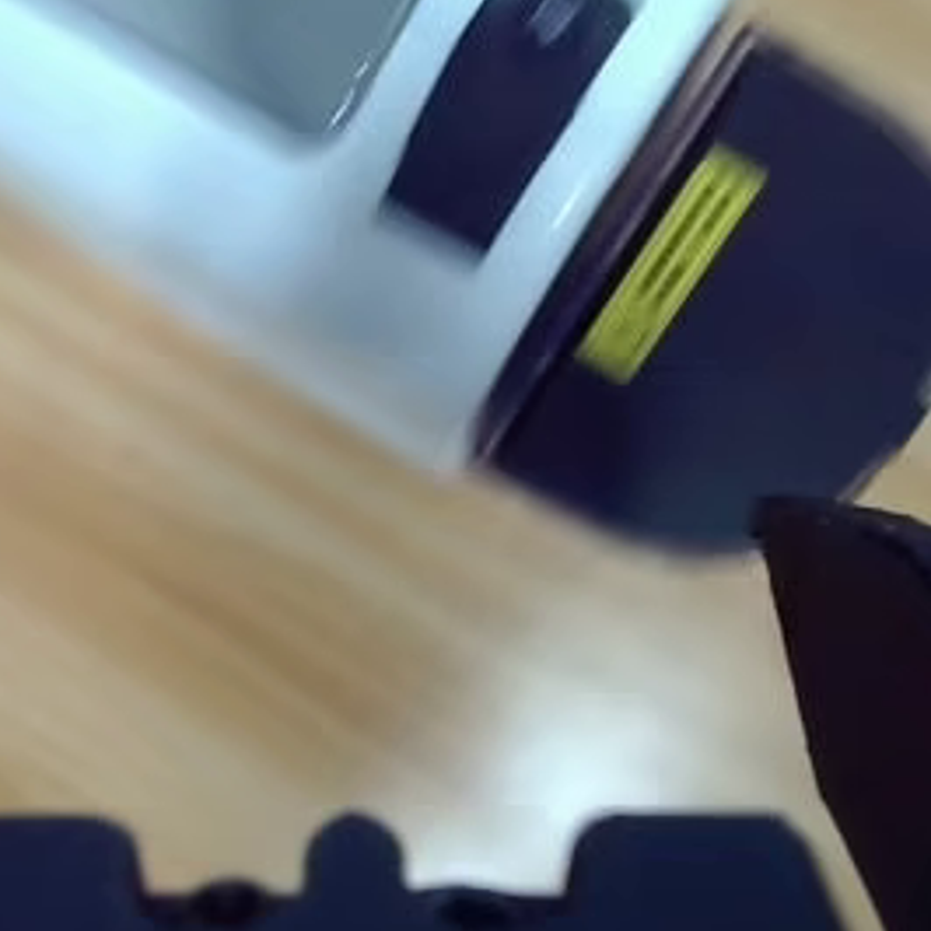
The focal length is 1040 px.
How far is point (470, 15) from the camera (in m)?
0.16
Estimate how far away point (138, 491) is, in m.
0.40
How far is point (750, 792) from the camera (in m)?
0.38
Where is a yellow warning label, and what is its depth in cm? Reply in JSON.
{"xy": [722, 190], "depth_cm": 21.0}
